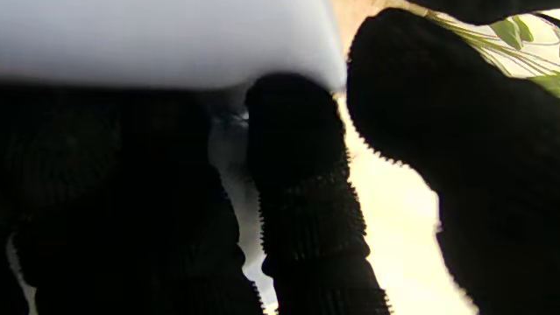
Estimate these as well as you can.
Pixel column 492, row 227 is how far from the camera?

6.5 centimetres

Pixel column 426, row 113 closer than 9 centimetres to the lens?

yes

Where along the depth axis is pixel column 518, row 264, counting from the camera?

6.3 centimetres

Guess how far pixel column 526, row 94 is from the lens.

6.8 centimetres

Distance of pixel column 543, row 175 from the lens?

6.2 centimetres

